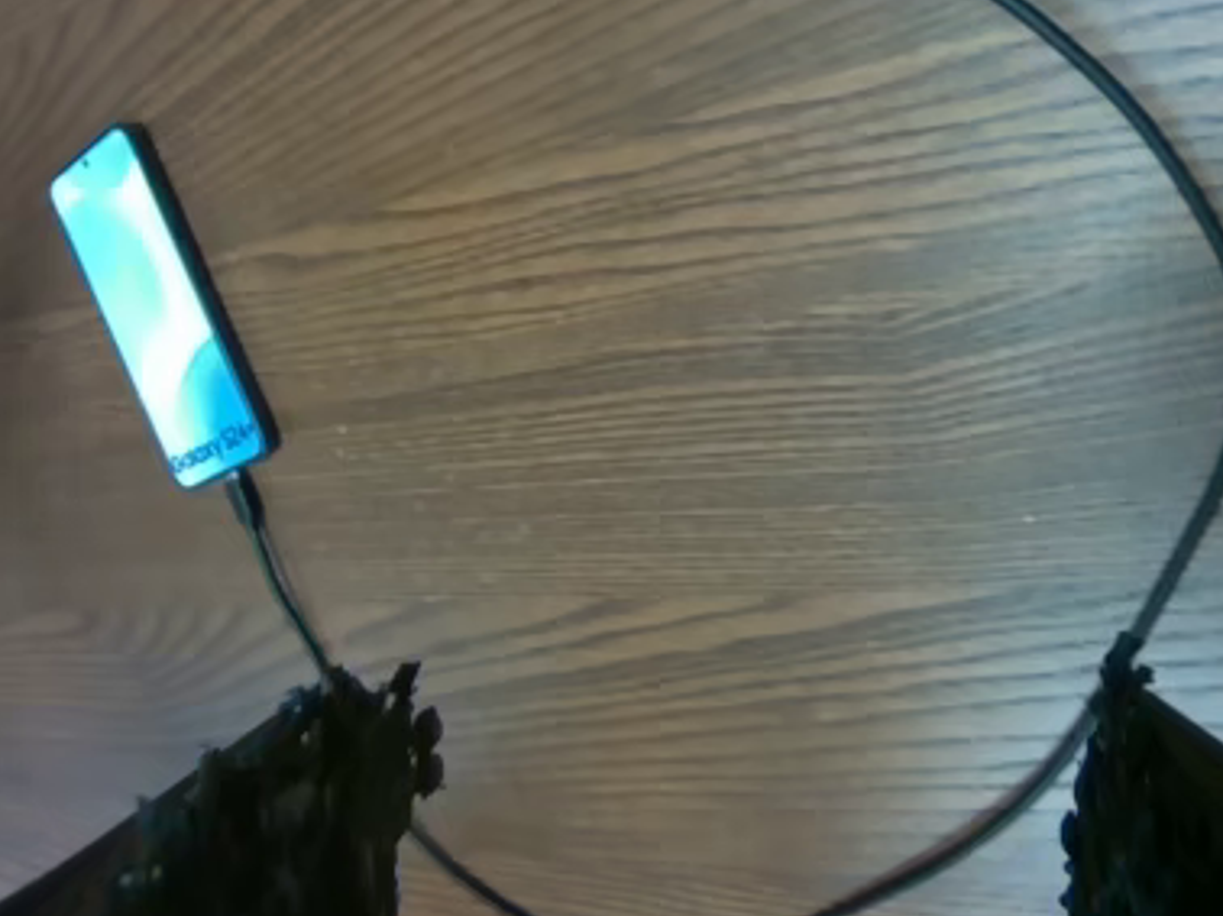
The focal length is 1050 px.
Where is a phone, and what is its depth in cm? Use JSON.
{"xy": [111, 199], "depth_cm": 46.3}
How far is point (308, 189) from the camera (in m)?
0.420
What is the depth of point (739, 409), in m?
0.354
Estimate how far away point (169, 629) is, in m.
0.537
